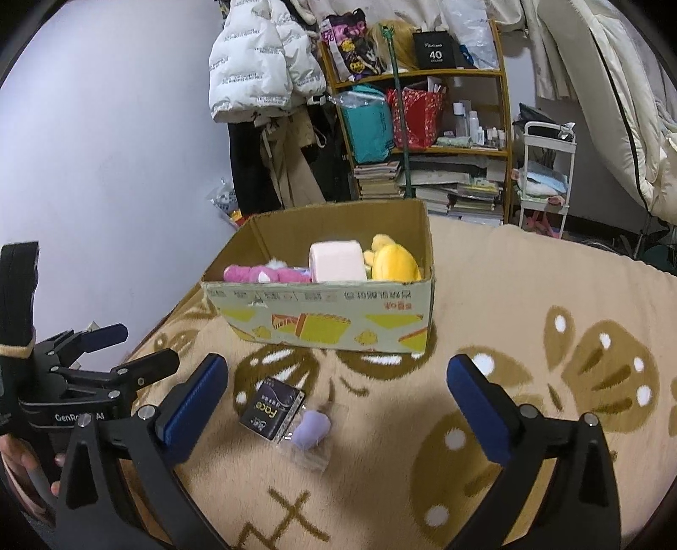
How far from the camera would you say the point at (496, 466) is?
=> 6.1 in.
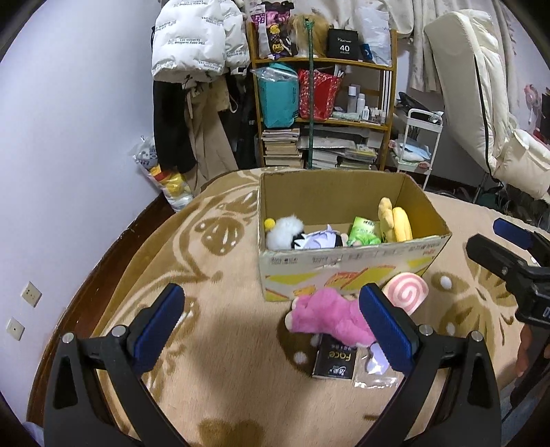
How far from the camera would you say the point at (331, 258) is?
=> 7.9 in.
